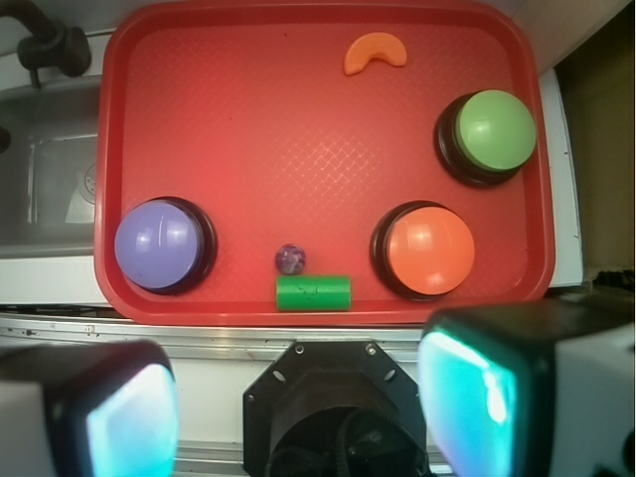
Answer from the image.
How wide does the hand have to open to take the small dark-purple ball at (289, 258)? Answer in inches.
roughly 1.0 in
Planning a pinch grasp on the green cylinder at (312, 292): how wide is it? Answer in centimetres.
roughly 2.7 cm
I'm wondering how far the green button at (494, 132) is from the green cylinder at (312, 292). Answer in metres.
roughly 0.204 m
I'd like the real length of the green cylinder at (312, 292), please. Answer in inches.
roughly 2.4 in
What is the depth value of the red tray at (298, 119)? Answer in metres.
roughly 0.300 m
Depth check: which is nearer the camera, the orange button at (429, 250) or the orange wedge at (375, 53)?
the orange button
